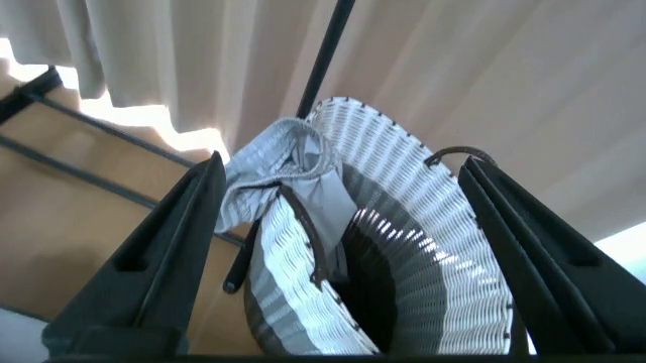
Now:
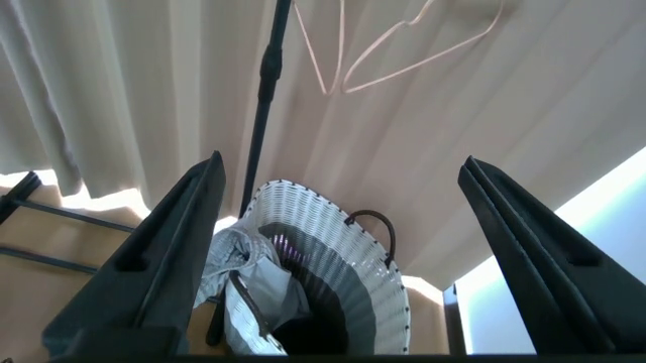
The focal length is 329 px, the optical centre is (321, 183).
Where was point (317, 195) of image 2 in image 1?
[393, 123]
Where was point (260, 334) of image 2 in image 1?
[313, 279]
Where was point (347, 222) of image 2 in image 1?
[429, 162]
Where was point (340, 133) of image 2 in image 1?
[432, 50]
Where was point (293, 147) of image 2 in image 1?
[365, 65]
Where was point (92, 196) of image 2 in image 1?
[114, 104]
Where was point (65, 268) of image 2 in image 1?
[75, 178]
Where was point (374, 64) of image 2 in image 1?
out of view
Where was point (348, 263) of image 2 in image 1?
[415, 220]
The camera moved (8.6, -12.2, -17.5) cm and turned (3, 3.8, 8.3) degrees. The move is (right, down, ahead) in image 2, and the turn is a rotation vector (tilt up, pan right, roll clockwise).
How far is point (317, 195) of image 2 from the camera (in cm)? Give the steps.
In image 1: (393, 123)
Lens distortion: small
With the camera's turn undone = (393, 123) rotated by (-3, -3.8, -8.3) degrees = (362, 133)
Parallax in y = 133 - 195 = -62 px
Pixels from centre = 133 - 183 = -50 px
Depth = (focal length * move down - pixels from centre * move ahead) / parallax = (329 * (-12.2) - (-50) * (-17.5)) / (-62) = (-4013.8 - 875) / (-62) = -4888.8 / (-62) = 78.9 cm
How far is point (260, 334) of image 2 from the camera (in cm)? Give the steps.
In image 1: (313, 279)
Lens distortion: small
With the camera's turn undone = (313, 279) rotated by (-3, -3.8, -8.3) degrees = (306, 300)
Parallax in x = 306 - 260 = 46 px
Pixels from centre = 306 - 321 = -15 px
Depth = (focal length * move right - pixels from centre * move ahead) / parallax = (329 * 8.6 - (-15) * (-17.5)) / 46 = (2829.4 - 262.5) / 46 = 2566.9 / 46 = 55.8 cm
